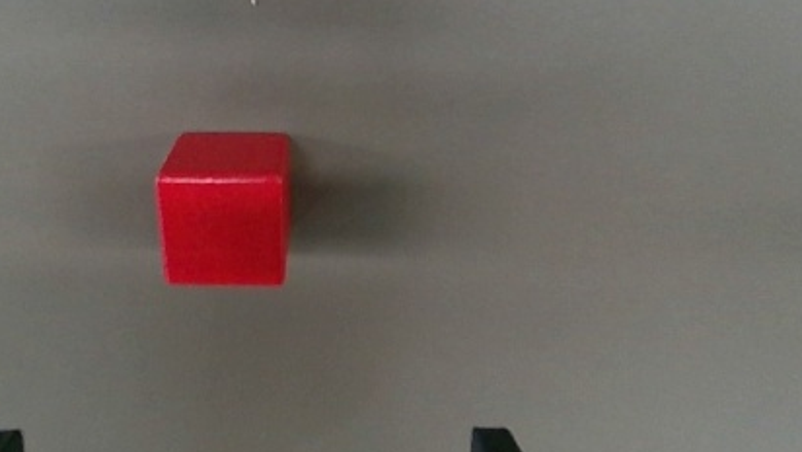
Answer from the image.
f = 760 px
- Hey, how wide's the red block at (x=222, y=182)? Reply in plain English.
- Around 5.0 centimeters across.
